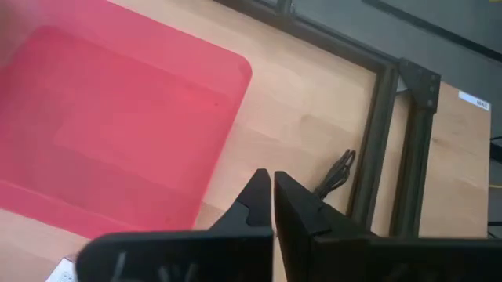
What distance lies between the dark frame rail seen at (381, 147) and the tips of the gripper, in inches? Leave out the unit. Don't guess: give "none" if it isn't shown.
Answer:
9.1
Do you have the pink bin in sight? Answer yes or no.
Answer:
Yes.
